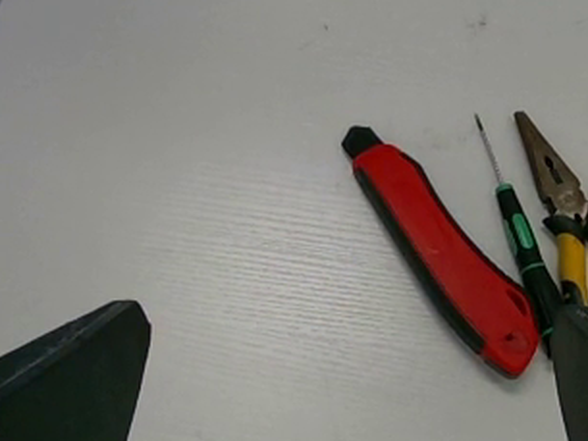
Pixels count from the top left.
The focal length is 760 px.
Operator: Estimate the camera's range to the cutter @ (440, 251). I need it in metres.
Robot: Roughly 0.365 m
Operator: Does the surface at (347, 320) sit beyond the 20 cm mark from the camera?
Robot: Yes
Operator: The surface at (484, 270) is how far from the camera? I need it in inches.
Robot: Roughly 14.2 in
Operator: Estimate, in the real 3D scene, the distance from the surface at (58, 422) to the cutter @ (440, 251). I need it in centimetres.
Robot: Roughly 27.2 cm
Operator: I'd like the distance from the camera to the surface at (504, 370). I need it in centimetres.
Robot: Roughly 34.9 cm
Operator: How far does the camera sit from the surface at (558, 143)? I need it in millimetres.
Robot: Roughly 413 mm
